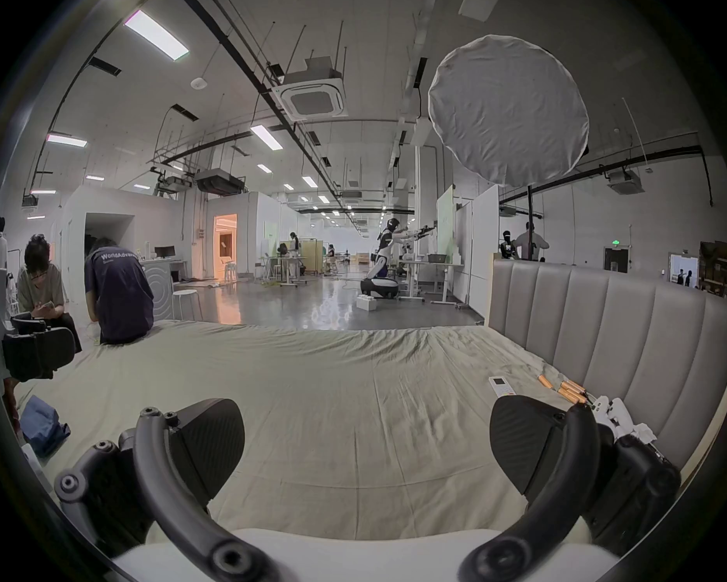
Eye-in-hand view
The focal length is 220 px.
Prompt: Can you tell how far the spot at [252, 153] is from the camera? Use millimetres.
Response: 5875

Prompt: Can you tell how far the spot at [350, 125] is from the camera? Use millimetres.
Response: 5464

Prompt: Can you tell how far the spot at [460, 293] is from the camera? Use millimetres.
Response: 3756

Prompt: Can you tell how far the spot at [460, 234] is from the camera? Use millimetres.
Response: 3738

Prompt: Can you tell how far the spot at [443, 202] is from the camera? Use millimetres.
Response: 4039

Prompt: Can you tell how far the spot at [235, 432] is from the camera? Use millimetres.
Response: 73

